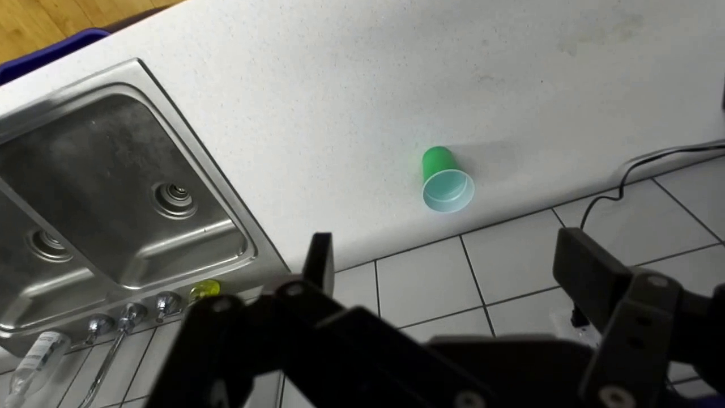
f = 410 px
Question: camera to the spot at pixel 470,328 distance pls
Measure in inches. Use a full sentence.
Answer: Looking through the camera, the spot at pixel 470,328 is about 29 inches away.

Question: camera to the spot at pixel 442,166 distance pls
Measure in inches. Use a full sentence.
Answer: Looking through the camera, the spot at pixel 442,166 is about 29 inches away.

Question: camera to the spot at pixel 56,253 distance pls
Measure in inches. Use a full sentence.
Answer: Looking through the camera, the spot at pixel 56,253 is about 43 inches away.

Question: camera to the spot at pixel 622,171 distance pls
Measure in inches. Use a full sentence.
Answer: Looking through the camera, the spot at pixel 622,171 is about 33 inches away.

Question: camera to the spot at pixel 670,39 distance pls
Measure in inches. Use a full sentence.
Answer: Looking through the camera, the spot at pixel 670,39 is about 27 inches away.

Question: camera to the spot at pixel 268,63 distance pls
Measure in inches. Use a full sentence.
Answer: Looking through the camera, the spot at pixel 268,63 is about 27 inches away.

